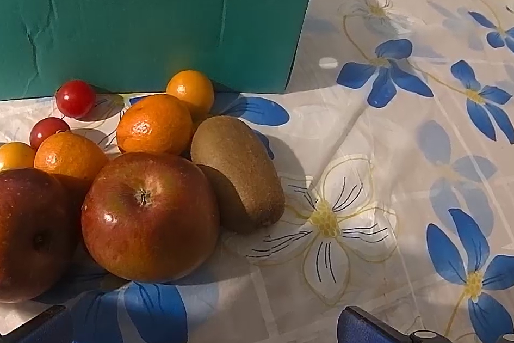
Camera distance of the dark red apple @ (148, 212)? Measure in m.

0.174

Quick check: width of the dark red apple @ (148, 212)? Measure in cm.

6.4

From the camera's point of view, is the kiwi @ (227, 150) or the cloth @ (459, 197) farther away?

cloth

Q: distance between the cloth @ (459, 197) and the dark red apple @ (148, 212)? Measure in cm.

22.5

